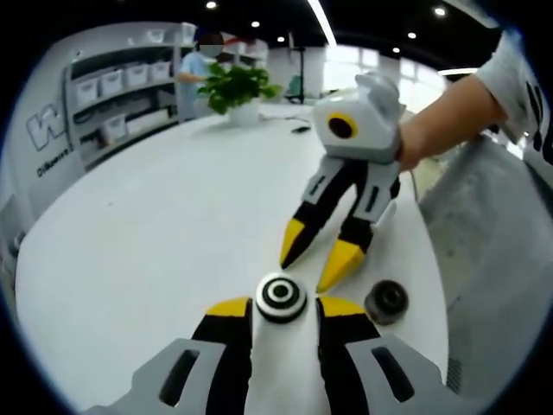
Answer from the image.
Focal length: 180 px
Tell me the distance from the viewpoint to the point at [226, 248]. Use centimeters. 19.9 cm.
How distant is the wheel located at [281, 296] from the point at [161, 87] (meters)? 2.898 m.
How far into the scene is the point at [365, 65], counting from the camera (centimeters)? 287.7 cm.
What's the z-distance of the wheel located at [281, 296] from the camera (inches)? 5.3 in.
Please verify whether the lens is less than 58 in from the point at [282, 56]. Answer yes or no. No.
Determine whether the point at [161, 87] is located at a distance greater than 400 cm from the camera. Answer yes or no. No.
